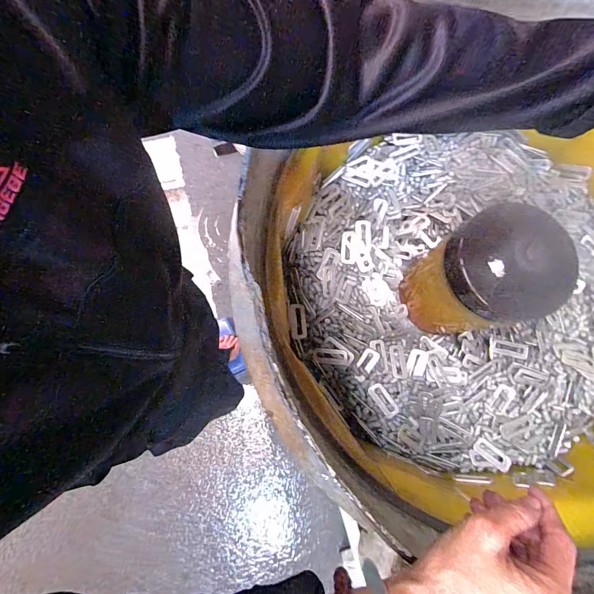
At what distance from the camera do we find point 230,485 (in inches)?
56.28

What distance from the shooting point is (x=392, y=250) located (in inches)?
26.35

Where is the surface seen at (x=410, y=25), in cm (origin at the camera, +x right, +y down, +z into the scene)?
(7.5, -17.9, 21.7)

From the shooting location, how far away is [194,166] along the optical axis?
5.512 ft

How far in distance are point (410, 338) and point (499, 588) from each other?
47.0 cm

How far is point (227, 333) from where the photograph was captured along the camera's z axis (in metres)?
1.377

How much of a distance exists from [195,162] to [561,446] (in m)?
1.764

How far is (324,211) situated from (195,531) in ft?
4.720

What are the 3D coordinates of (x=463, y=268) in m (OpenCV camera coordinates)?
(0.226, -0.039, 0.449)

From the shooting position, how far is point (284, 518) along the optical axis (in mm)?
1387

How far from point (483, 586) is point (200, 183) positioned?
5.689 ft

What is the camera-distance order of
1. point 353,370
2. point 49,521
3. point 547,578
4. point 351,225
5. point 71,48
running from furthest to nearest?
point 49,521
point 351,225
point 353,370
point 547,578
point 71,48

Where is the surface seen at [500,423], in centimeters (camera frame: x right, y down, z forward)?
(33.9, 21.0, 54.8)

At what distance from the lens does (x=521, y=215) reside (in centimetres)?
44.0

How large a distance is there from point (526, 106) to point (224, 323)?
125.7 cm

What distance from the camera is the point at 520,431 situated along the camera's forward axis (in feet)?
1.803

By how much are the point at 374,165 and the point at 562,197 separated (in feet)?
1.176

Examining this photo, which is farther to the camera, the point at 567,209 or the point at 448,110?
the point at 567,209

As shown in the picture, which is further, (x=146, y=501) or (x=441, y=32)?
(x=146, y=501)

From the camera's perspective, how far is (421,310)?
2.132ft

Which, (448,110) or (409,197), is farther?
(409,197)

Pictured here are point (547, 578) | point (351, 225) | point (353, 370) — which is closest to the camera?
point (547, 578)

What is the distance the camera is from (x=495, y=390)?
577mm
